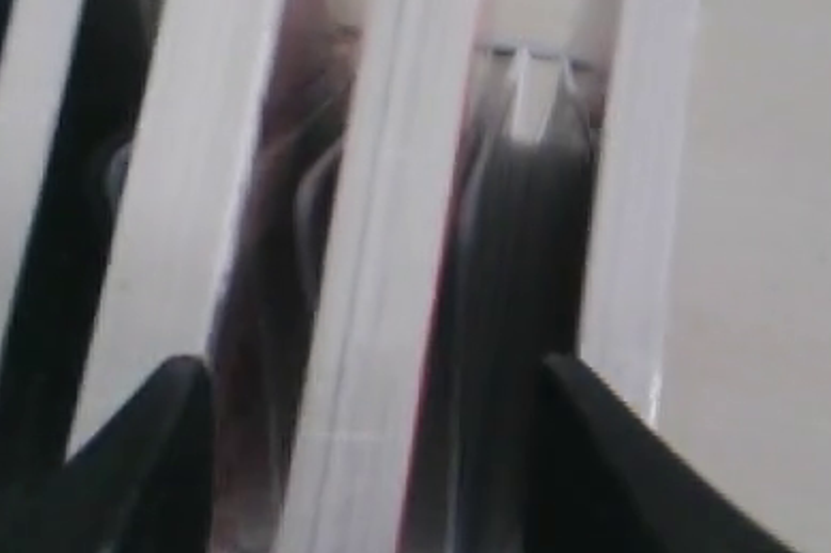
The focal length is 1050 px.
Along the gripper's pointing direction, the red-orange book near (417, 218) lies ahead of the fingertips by 4 cm.
